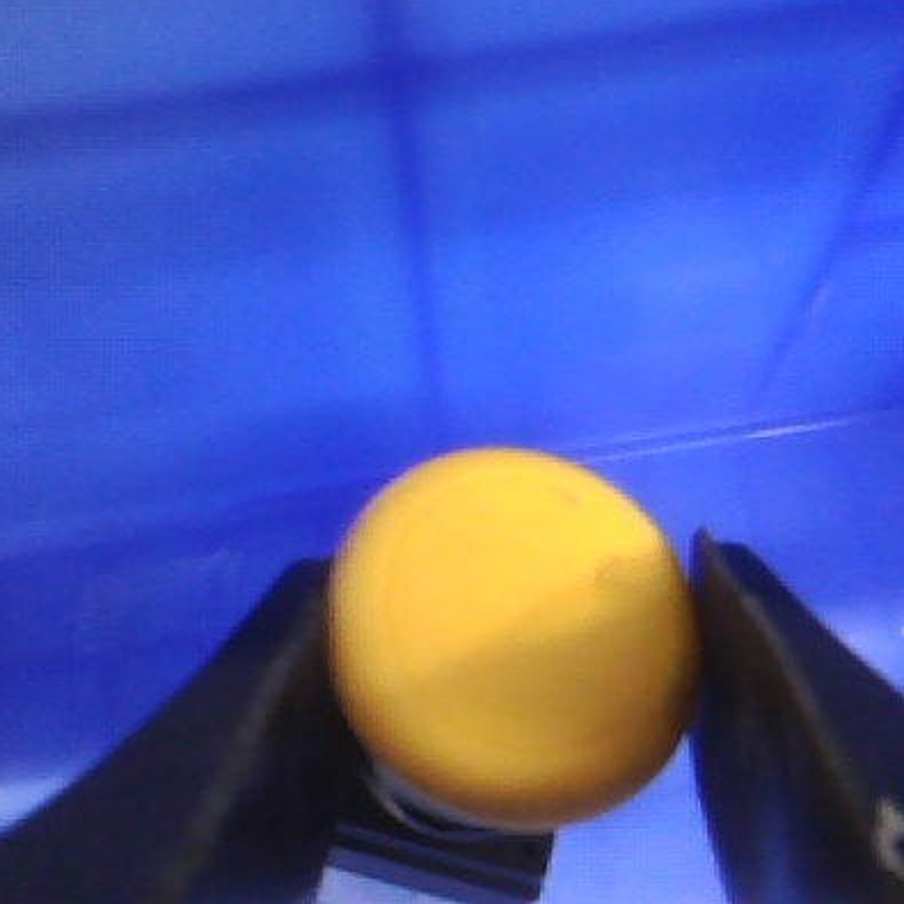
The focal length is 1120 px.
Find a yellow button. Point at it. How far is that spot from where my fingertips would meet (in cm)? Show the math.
Where the fingertips would meet: pixel (525, 638), depth ≈ 11.7 cm
Yellow button: pixel (516, 630), depth ≈ 10.6 cm
Ahead = object depth - fingertip depth = 10.6 - 11.7 = -1.1 cm
Right of the fingertips ≈ -0.1 cm
Down from the fingertips ≈ -0.4 cm
Total distance = √(ahead² + right² + down²) = √((-1.1)² + (-0.1)² + (-0.4)²) = 1.2 cm
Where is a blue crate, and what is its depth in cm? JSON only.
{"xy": [765, 161], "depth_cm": 16.0}
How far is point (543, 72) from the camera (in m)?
0.136
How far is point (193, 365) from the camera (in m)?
0.178
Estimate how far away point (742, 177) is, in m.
0.162
